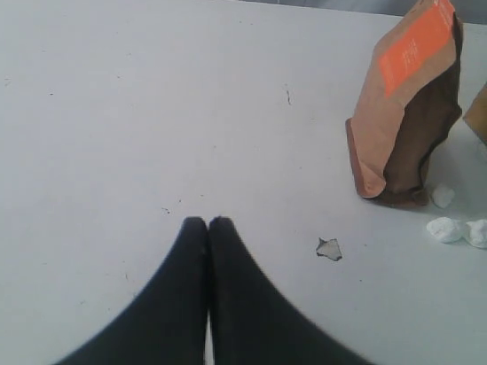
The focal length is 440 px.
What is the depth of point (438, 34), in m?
0.335
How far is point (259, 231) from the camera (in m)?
0.371
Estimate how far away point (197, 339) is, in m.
0.066
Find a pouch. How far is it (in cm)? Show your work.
Pixel: (403, 108)
Opposite edges: (372, 200), (448, 0)
Apparent size = √((448 - 372)² + (200 - 0)²) = 214 px
Actual size ≈ 17.7 cm
Distance = focal length × actual size / apparent size = 440 × 17.7 / 214 = 36.4 cm
